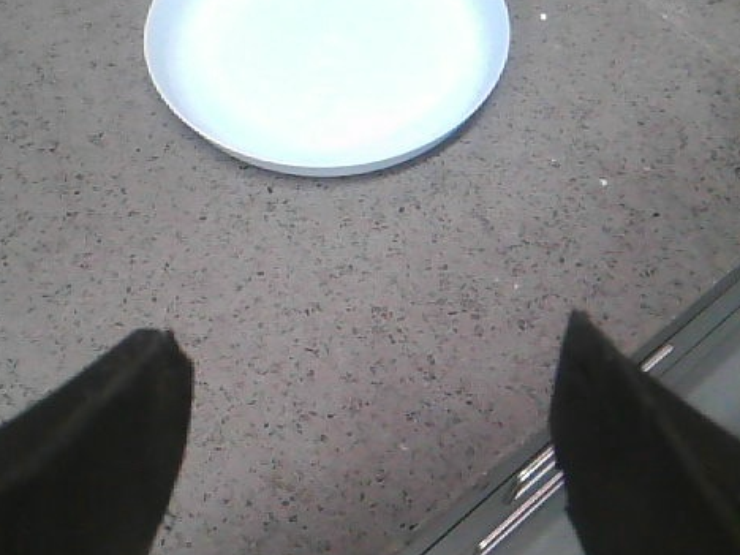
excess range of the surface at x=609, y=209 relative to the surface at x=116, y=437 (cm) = 25.8
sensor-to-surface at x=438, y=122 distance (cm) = 36.8
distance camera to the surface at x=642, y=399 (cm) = 9.4
